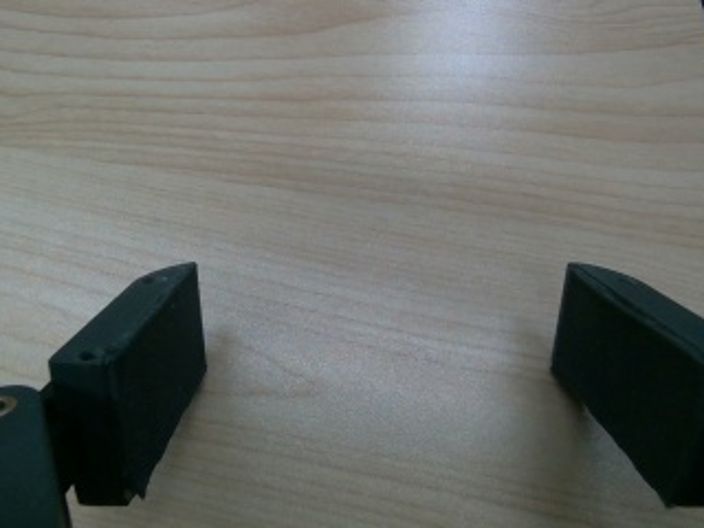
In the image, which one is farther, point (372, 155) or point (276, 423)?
point (372, 155)

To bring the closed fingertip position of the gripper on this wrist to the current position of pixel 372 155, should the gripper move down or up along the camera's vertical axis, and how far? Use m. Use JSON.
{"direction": "up", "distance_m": 0.036}

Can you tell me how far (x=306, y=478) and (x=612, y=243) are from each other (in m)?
0.09

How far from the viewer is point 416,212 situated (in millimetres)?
123

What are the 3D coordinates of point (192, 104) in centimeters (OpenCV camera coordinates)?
(-4.7, -4.7, 14.0)

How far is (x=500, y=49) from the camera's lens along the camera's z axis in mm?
155

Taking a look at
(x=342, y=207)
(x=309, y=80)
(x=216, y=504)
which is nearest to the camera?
(x=216, y=504)

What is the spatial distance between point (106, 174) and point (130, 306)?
0.07m

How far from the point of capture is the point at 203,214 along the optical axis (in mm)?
121

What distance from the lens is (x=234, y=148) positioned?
0.13 metres

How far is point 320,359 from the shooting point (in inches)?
4.08

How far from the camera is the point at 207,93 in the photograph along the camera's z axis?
0.14 m

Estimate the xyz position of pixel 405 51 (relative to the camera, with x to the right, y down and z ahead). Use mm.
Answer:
(17, -68, 153)

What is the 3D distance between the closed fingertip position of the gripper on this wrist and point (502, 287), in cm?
2.9

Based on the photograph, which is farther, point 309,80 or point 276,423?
point 309,80

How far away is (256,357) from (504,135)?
92 mm

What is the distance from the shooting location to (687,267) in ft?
0.38

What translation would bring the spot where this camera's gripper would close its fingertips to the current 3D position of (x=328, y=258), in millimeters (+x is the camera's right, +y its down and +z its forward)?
(-12, -8, 3)

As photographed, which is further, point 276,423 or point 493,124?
point 493,124

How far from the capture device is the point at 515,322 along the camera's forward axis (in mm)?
109

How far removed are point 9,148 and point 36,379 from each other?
7.1 cm

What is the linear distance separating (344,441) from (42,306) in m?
0.07

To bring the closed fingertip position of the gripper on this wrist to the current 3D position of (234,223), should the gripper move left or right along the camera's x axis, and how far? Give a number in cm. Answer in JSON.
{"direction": "left", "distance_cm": 3.6}

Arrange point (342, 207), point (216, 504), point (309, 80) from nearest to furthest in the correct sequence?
1. point (216, 504)
2. point (342, 207)
3. point (309, 80)

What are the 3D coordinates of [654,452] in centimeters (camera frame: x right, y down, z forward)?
(4.2, 2.6, 6.7)

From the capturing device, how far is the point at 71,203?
4.82 inches

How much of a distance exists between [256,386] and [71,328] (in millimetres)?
45
